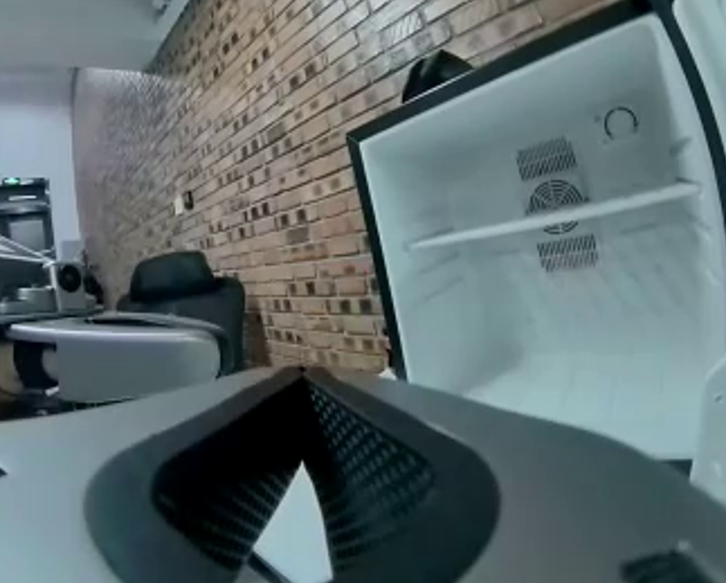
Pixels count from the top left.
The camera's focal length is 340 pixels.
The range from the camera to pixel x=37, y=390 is 4.8 in.
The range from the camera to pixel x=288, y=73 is 39.0 in.
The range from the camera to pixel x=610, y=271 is 19.2 in.
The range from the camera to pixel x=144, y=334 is 5.0 in.
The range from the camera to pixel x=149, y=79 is 71.6 in.
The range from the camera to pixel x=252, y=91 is 44.7 in.
